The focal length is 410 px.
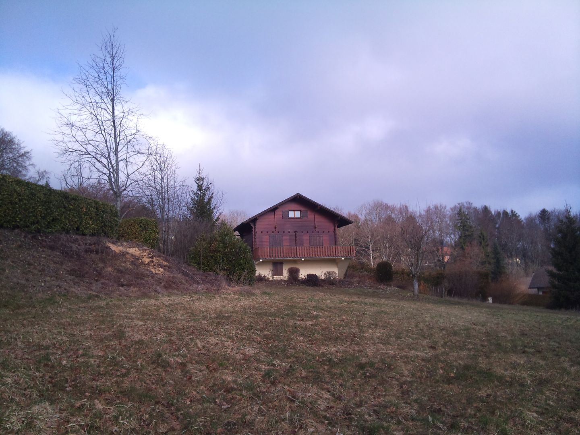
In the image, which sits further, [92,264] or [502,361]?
[92,264]

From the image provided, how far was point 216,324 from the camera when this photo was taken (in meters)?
8.73

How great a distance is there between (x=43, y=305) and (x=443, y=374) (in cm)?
802

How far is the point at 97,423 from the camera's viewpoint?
4.38 meters

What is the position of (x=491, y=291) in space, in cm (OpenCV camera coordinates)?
(1681, 612, 3409)

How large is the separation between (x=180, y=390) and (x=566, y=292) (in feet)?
107

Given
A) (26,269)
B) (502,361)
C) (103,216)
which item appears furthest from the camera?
(103,216)

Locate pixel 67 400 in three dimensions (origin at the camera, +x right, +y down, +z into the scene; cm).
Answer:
(-256, 211, 472)

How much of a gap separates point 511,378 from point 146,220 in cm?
1600

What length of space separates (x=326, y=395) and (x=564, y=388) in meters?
3.96

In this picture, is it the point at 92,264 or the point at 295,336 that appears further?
the point at 92,264

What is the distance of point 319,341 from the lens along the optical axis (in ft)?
26.9

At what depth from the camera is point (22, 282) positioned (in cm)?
971

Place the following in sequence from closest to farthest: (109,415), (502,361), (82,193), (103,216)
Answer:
(109,415)
(502,361)
(103,216)
(82,193)

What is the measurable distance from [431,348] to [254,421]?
5015 mm

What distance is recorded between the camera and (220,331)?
8195 mm

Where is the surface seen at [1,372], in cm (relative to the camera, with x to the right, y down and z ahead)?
(-356, 192, 506)

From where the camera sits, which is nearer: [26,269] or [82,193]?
[26,269]

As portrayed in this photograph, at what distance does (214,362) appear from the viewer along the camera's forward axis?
6477 mm

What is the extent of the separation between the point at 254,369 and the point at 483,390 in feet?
11.6

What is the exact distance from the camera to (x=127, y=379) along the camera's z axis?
5.50m

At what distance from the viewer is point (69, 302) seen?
9336 mm

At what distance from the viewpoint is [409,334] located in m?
9.62
